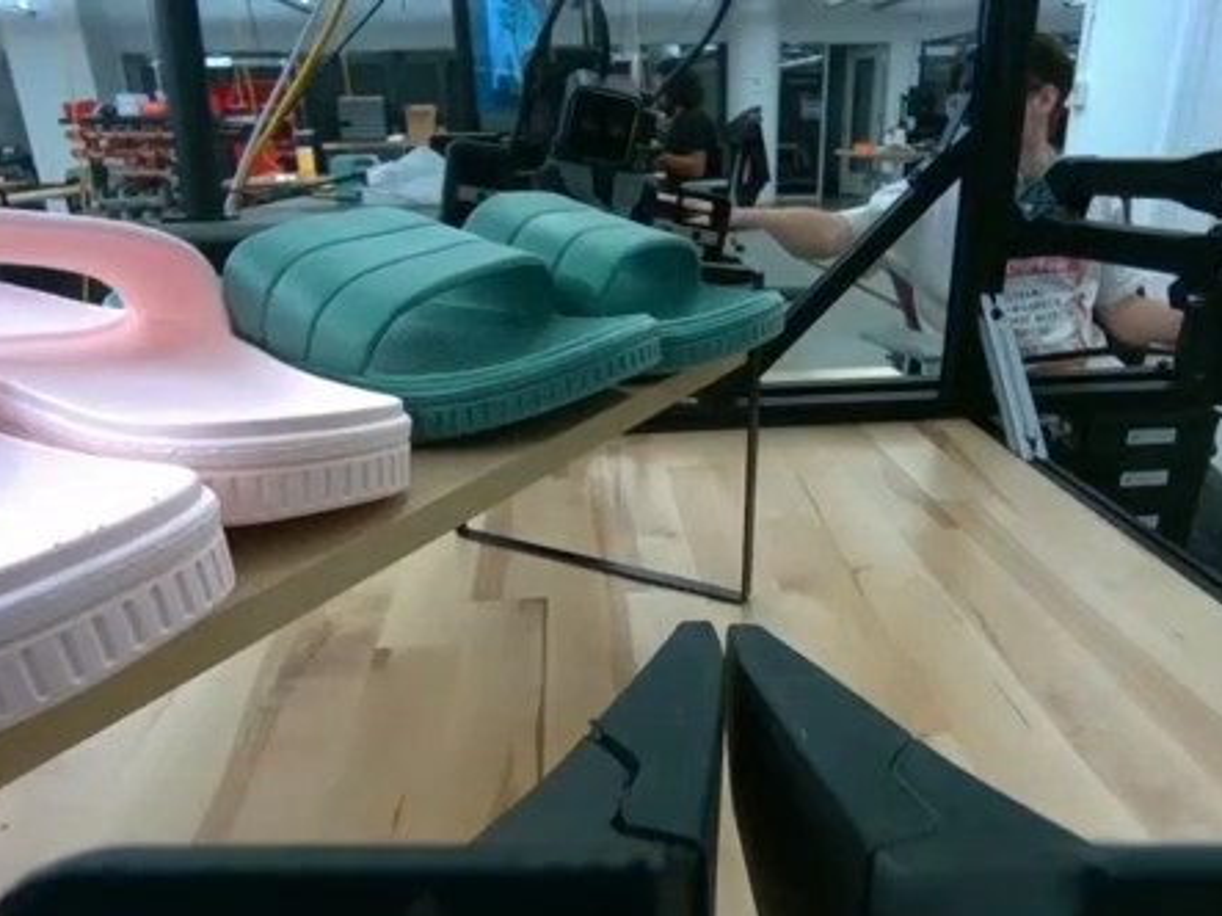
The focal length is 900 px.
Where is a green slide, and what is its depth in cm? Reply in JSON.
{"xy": [395, 304], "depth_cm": 31.7}
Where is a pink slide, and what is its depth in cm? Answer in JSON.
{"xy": [131, 382], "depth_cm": 28.1}
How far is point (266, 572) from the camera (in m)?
0.244
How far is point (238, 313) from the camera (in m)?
0.353
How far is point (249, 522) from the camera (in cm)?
25.4
